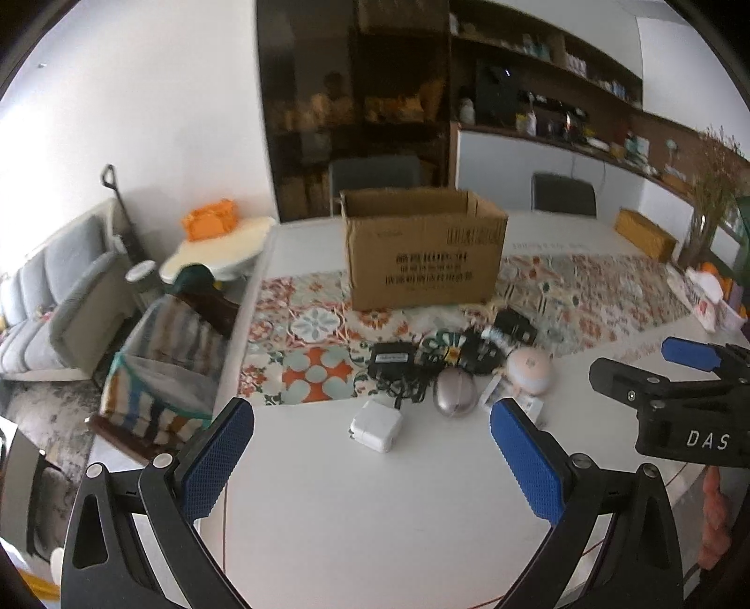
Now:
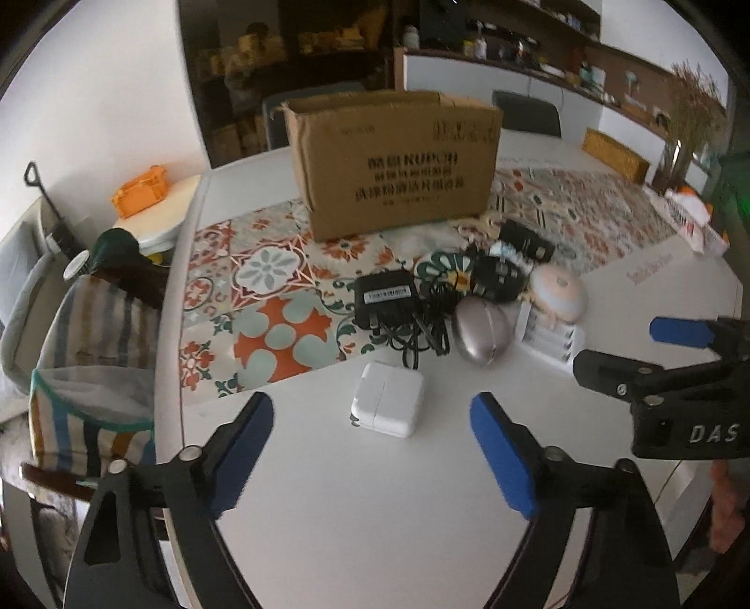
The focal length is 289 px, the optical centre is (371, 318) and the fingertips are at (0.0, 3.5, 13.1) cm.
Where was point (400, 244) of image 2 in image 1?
[415, 320]
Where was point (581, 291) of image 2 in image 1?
[551, 371]
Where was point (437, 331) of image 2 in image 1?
[421, 388]
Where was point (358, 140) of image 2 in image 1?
[389, 241]
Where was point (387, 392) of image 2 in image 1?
[375, 419]
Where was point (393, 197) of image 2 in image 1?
[414, 284]
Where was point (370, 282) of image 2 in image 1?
[382, 348]
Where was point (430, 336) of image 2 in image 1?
[410, 389]
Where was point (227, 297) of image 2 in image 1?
[282, 339]
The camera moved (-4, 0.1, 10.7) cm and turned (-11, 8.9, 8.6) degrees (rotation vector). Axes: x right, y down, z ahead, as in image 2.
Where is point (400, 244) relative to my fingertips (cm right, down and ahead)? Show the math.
Match in image 1: (415, 320)
Lens distortion: small
Without the rotation = (415, 320) rotated by (11, -8.9, -8.6) degrees = (366, 261)
Disparity in x = 366 - 400 = -34 px
Pixels from centre = 366 - 371 = -5 px
Depth = (focal length × move right - pixels from centre × move ahead) / disparity = (289 × (-4) - (-5) × 10.7) / (-34) = (-1156 - (-53.5)) / (-34) = -1102.5 / (-34) = 32.4 cm
Right of the camera ≈ 3.3 cm
Down from the camera ≈ -8.5 cm
From the fingertips = (right, down, depth) - fingertips = (3.3, -8.5, 32.4) - (0.0, 3.5, 13.1) = (3.3, -12.0, 19.3) cm
Is that point where the fingertips would close? no
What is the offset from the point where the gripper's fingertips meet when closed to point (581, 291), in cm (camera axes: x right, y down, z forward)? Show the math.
Match in image 1: (551, 371)
Lens distortion: too large to triangulate
Depth ≈ 23.3 cm
Right of the camera ≈ 21.1 cm
Down from the camera ≈ -2.8 cm
From the fingertips = (right, down, depth) - fingertips = (21.1, -2.8, 23.3) - (0.0, 3.5, 13.1) = (21.1, -6.3, 10.2) cm
Is that point where the fingertips would close? no
